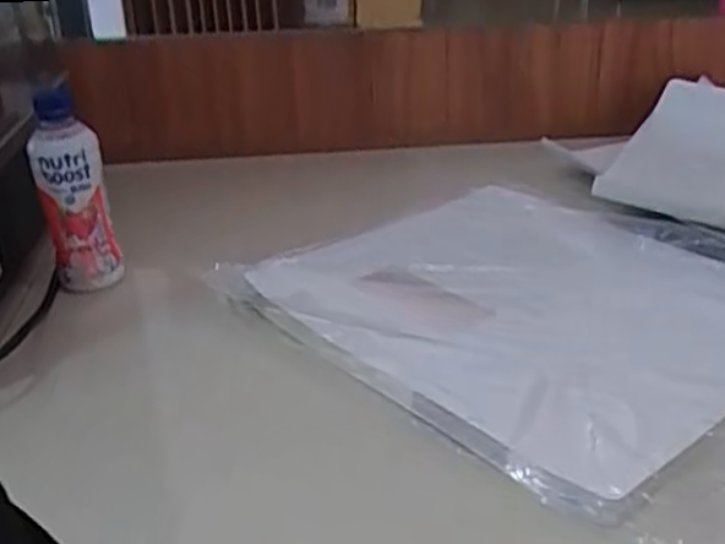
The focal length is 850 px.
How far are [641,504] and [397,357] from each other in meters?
0.20

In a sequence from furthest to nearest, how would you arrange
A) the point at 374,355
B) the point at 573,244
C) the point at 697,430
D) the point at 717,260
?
1. the point at 573,244
2. the point at 717,260
3. the point at 374,355
4. the point at 697,430

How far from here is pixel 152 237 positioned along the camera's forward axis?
1.05 metres

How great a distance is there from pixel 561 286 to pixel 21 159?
0.49 m

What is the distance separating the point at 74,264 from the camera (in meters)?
0.77

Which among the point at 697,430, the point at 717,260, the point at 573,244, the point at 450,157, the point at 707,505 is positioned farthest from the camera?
the point at 450,157

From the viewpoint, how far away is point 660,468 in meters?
0.50

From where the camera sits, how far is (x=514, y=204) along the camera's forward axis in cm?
83.6

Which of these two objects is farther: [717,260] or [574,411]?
[717,260]

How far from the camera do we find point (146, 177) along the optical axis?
115.4 centimetres

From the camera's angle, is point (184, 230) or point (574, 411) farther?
point (184, 230)

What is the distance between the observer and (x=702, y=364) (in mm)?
587

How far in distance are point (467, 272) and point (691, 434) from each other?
0.26 m

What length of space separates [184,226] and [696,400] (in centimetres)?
69.4

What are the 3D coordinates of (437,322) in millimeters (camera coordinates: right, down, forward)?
(59, 40, 668)

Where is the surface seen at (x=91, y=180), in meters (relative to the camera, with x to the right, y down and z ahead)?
(-0.235, -0.079, 0.745)

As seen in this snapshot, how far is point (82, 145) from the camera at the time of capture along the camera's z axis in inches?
29.45

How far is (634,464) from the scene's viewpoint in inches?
19.43

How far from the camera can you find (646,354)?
598 millimetres

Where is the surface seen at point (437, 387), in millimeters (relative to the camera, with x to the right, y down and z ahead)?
(51, 79, 578)

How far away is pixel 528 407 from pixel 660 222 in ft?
0.91

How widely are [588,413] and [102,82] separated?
2.686 feet
